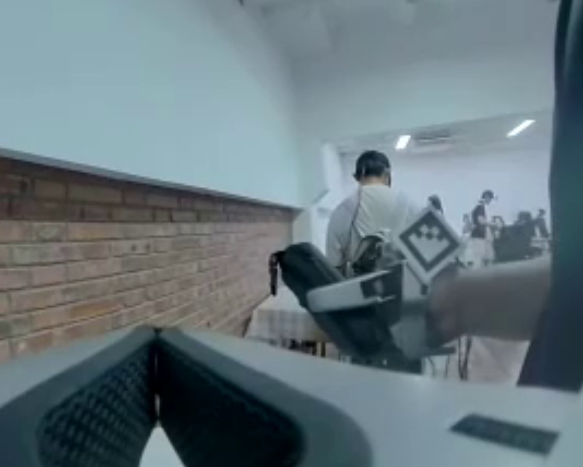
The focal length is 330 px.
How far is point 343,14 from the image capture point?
2959 mm

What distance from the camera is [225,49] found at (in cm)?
160.5

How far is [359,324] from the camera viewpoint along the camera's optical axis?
0.431 meters

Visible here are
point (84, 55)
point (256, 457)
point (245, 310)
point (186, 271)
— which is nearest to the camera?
point (256, 457)

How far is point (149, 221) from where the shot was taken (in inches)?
44.91

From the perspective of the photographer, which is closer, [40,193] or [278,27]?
[40,193]

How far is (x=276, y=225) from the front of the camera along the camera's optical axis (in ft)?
9.566

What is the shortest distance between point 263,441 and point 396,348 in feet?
1.304

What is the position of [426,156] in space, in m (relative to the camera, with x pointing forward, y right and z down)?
(4.663, 1.864, -0.973)

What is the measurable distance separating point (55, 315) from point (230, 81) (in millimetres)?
1431

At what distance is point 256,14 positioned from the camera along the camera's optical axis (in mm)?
2331

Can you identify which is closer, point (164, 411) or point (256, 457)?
point (256, 457)

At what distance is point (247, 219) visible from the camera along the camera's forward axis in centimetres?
220.1

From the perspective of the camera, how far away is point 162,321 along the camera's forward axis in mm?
1229

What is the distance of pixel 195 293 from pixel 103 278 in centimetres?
61.4

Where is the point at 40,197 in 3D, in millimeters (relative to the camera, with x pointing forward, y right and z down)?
(658, -613, -72)

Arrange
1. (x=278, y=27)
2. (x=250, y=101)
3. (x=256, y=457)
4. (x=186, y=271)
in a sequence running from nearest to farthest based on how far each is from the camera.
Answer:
1. (x=256, y=457)
2. (x=186, y=271)
3. (x=250, y=101)
4. (x=278, y=27)

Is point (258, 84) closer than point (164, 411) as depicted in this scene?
No

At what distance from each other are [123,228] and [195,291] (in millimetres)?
583

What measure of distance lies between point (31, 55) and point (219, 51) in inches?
47.12

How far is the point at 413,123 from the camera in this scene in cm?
326.7

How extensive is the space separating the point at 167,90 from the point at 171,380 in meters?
1.139

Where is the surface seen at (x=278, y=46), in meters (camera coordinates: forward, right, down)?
(2.954, -0.018, -1.762)
